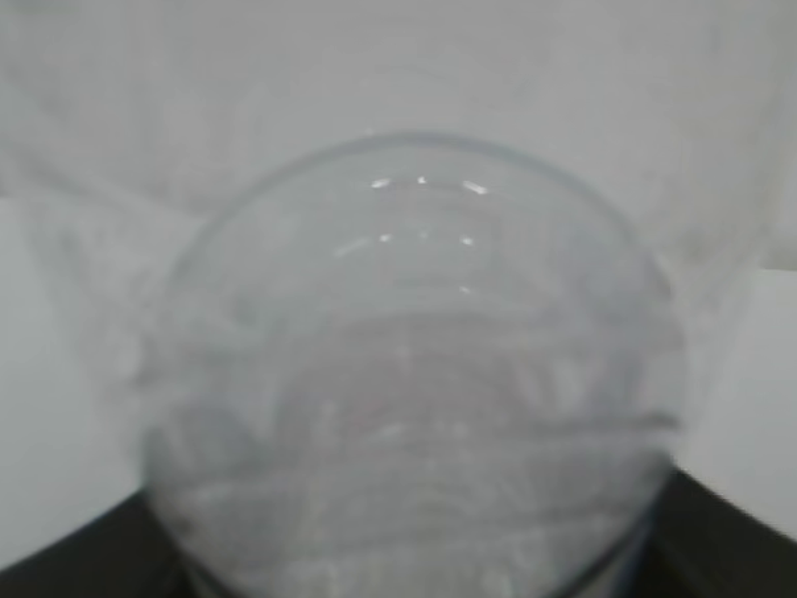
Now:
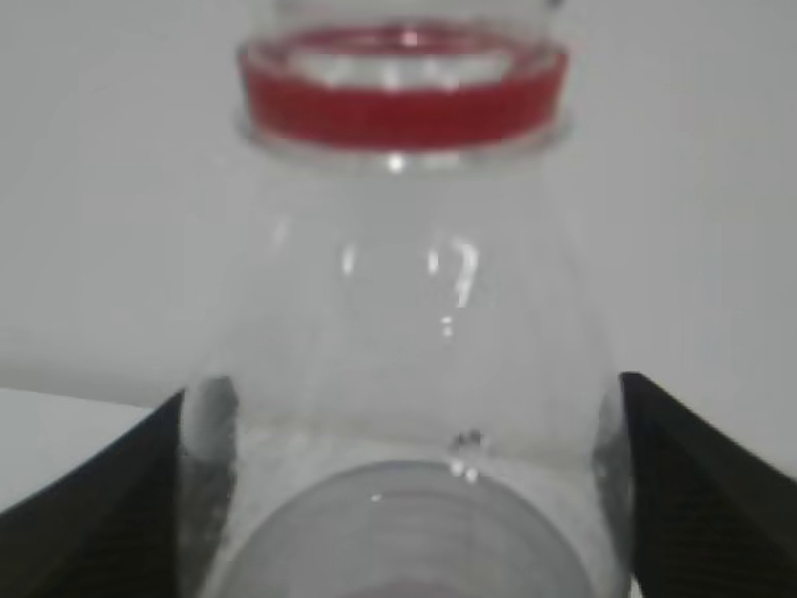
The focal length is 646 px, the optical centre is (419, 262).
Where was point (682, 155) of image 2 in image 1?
out of view
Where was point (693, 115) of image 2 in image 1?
out of view
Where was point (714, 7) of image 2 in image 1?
out of view
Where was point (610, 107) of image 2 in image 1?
out of view
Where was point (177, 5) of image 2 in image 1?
out of view
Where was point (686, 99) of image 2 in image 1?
out of view
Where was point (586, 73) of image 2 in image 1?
out of view
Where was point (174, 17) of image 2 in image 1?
out of view
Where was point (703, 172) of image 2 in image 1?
out of view
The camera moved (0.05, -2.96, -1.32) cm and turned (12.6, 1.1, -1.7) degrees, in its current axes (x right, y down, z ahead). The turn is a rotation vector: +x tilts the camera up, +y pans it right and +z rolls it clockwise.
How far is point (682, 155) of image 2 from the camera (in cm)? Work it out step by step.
Match in image 1: out of view, so can't triangulate
Estimated depth: about 24.7 cm
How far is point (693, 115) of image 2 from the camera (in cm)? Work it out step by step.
Match in image 1: out of view, so can't triangulate
Estimated depth: about 24.0 cm
